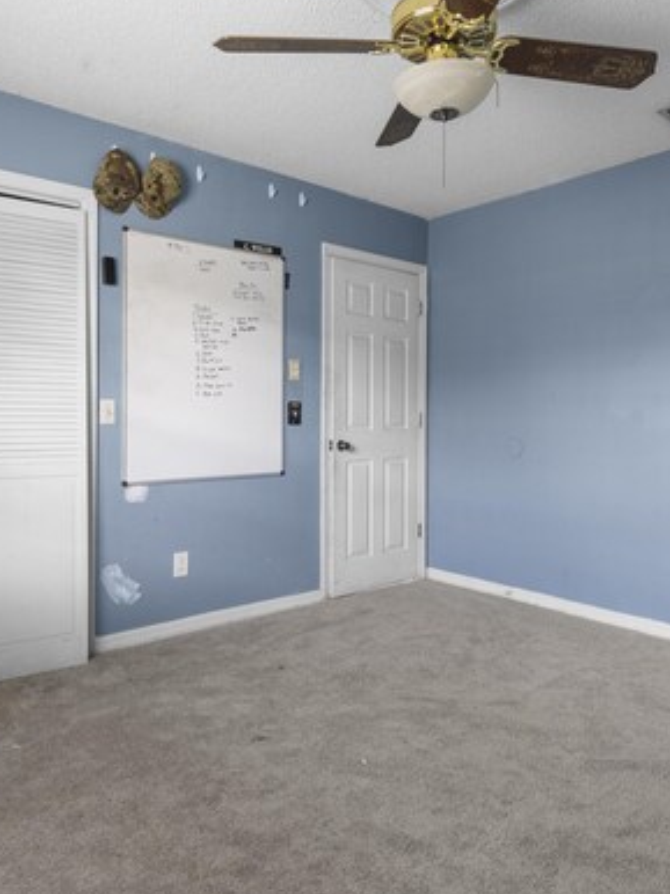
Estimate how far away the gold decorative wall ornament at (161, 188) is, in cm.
314.6
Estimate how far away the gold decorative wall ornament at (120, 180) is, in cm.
303.2
